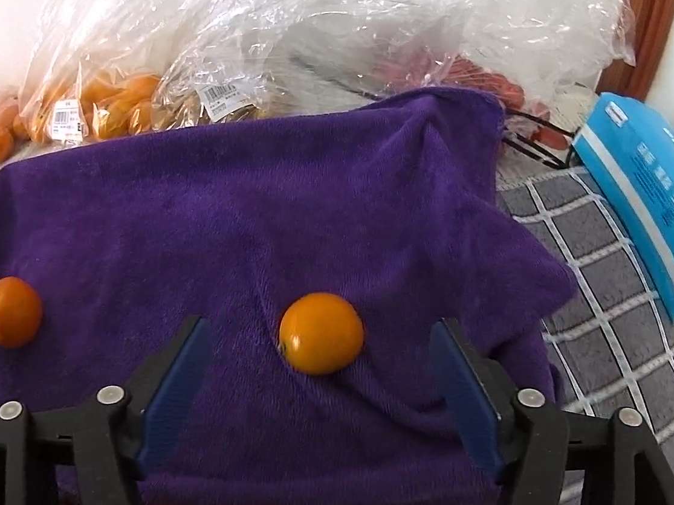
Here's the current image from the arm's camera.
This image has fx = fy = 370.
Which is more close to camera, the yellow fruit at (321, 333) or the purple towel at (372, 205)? Going with the yellow fruit.
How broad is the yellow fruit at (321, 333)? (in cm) Best guess: 3.4 cm.
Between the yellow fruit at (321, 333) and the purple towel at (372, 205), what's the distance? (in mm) It comes to 98 mm.
